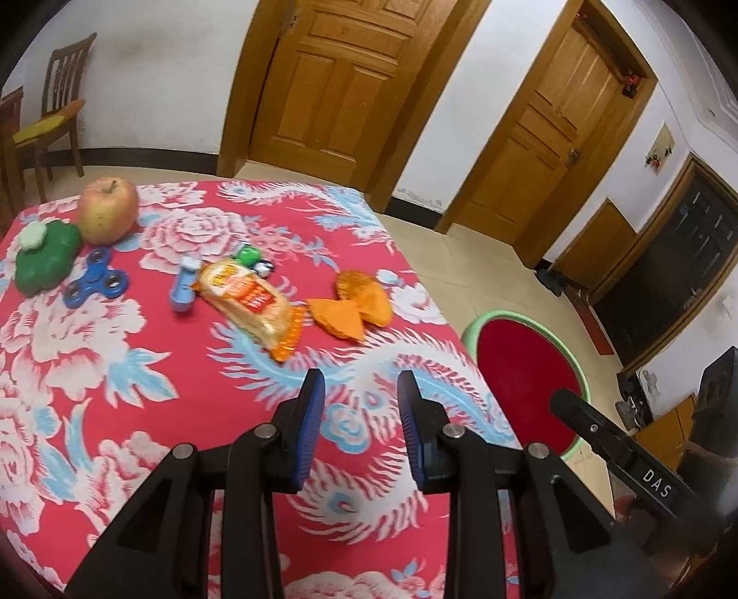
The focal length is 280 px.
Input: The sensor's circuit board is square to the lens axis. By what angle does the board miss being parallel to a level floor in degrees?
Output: 47°
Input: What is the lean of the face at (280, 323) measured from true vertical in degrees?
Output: 55°
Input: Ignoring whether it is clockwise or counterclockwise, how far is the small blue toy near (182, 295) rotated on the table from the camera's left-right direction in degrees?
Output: 76°
